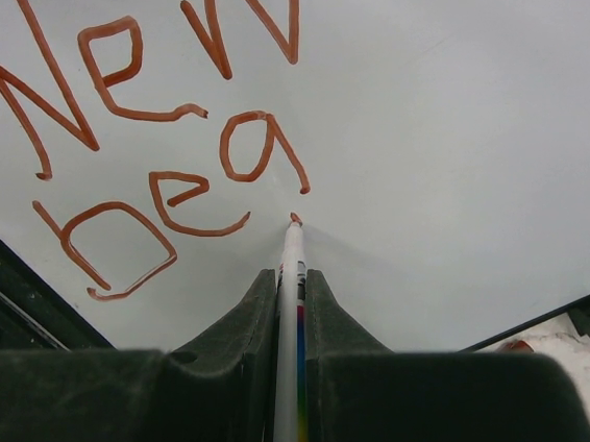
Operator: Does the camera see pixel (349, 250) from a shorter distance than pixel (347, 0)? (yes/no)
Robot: No
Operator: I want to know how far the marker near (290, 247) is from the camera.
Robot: ~164 millimeters
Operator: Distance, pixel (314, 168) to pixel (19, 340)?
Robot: ~297 millimeters
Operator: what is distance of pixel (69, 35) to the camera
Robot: ~142 millimeters
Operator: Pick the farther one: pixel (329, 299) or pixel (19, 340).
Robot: Pixel (19, 340)
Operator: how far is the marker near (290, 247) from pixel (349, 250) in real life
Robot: ~48 millimeters
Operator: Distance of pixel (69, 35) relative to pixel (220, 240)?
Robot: ~96 millimeters
